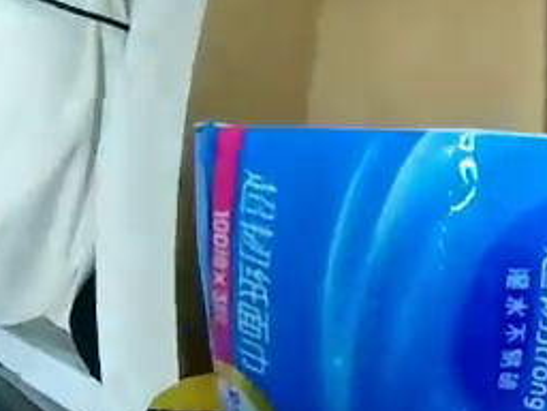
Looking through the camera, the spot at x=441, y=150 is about 5.5 cm away.
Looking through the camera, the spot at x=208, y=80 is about 11.3 cm away.
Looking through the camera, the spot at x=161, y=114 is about 20.9 cm away.
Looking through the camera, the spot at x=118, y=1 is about 29.5 cm away.
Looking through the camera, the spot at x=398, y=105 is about 17.2 cm away.
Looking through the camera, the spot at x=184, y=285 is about 11.1 cm away.
